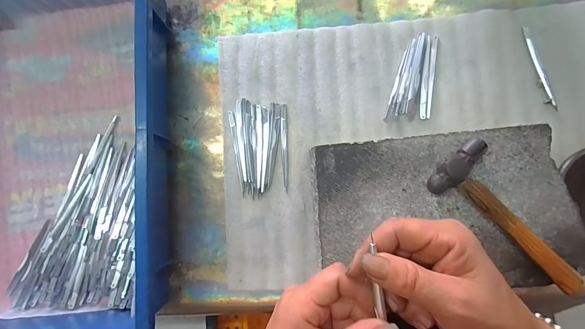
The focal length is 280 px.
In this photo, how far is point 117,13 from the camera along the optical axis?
38.1 cm

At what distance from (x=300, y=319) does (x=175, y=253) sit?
0.743ft

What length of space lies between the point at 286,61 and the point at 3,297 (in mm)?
467

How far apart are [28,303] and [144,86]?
0.998 ft

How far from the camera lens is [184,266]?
34.7 cm

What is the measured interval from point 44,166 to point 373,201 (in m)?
0.415

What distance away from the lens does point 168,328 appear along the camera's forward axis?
0.608m

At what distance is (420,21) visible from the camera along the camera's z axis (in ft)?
1.144

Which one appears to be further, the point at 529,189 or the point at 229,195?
the point at 229,195

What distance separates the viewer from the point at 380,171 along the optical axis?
27.9 cm

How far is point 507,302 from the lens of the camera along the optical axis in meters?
0.165

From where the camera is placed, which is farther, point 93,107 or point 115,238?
point 93,107

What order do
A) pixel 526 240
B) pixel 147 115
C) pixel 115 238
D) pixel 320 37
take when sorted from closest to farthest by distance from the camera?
pixel 526 240 → pixel 147 115 → pixel 115 238 → pixel 320 37

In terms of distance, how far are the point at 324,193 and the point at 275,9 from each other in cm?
25.6

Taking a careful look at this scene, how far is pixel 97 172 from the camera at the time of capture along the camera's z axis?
1.144 feet

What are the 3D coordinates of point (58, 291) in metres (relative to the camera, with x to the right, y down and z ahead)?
(-0.281, 0.152, 0.335)

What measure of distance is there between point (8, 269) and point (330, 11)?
53.0cm

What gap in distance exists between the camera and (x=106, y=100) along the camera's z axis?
37.0 centimetres

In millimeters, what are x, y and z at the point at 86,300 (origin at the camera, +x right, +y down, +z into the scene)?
(-247, 164, 335)

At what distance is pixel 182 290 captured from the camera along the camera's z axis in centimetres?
34.2

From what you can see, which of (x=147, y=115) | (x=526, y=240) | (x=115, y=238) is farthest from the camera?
(x=115, y=238)

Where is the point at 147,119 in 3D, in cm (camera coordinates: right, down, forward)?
(-15.1, -4.7, 29.0)

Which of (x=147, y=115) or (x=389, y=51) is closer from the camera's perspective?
(x=147, y=115)
